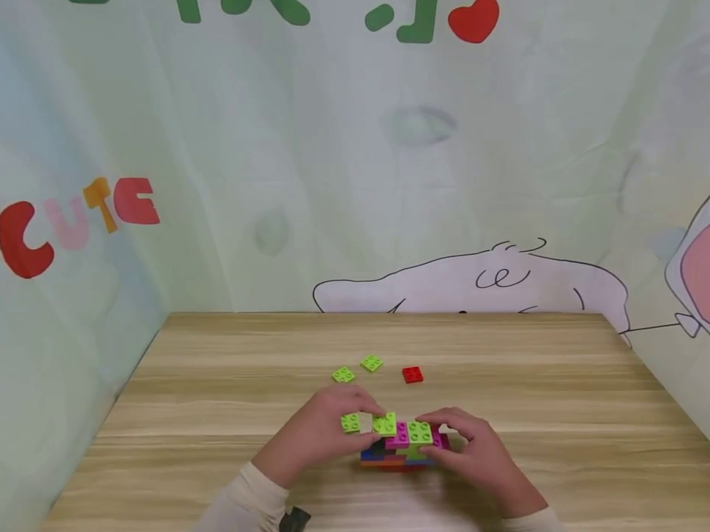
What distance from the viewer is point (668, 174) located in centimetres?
60.7

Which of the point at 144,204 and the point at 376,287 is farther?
the point at 376,287

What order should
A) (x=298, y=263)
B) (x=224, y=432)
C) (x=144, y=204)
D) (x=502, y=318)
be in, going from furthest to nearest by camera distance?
(x=502, y=318) > (x=298, y=263) > (x=144, y=204) > (x=224, y=432)

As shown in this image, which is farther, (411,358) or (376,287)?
(376,287)

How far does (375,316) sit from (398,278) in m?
0.116

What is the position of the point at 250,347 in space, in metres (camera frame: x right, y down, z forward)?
(-0.204, 0.177, 0.719)

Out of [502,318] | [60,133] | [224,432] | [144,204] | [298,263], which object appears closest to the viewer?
[60,133]

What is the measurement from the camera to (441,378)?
0.683 m

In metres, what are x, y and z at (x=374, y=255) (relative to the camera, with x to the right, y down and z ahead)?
(0.040, -0.023, 0.740)

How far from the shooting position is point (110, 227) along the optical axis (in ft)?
1.981

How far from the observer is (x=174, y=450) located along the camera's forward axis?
0.553 metres

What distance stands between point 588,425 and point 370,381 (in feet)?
1.223

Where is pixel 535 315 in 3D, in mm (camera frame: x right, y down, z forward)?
(411, 126, 833)

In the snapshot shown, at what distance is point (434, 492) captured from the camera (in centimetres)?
52.8

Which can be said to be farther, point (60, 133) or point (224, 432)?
point (224, 432)

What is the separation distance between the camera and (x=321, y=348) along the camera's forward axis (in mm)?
726

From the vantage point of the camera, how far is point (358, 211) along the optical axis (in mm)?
680

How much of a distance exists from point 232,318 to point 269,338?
0.355ft

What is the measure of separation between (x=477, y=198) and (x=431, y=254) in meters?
0.149

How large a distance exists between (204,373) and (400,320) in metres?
0.406

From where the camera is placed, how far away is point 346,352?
72.1cm

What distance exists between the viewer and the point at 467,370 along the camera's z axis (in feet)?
2.301

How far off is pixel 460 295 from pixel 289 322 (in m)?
0.380
